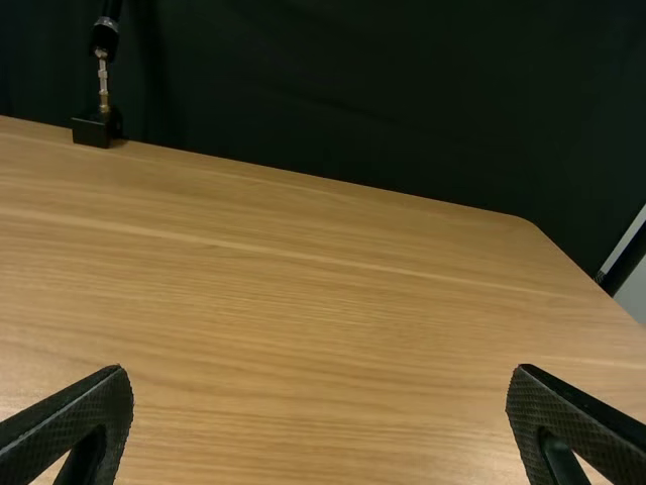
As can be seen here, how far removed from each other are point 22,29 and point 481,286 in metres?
0.748

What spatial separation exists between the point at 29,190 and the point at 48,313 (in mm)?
197

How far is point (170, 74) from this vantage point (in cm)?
62.8

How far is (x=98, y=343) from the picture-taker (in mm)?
273

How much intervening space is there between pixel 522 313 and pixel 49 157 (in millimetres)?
588

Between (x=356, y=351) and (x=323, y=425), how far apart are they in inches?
3.06

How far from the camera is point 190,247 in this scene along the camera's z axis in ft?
1.282

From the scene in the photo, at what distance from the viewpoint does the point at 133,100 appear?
0.648 metres

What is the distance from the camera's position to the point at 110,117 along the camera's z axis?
54.5 centimetres

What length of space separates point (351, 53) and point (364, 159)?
0.174m

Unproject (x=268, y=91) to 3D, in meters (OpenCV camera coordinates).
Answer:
(-0.078, -0.251, 0.641)

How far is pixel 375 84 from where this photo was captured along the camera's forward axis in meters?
0.634

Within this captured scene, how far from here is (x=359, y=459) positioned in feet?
0.803

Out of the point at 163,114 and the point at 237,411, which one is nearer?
the point at 237,411

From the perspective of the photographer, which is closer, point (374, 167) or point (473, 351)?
point (473, 351)

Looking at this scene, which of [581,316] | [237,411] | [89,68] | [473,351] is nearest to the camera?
[237,411]

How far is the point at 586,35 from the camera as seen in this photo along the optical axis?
1.954 feet

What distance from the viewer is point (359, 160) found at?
697mm

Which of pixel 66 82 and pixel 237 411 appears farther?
pixel 66 82

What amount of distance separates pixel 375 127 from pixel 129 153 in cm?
38.9

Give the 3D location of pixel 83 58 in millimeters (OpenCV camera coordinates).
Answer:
(-364, -291, 604)

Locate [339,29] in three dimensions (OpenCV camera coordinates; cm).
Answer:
(3.5, -32.9, 59.5)

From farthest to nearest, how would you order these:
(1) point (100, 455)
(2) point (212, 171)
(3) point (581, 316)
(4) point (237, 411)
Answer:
1. (2) point (212, 171)
2. (3) point (581, 316)
3. (4) point (237, 411)
4. (1) point (100, 455)
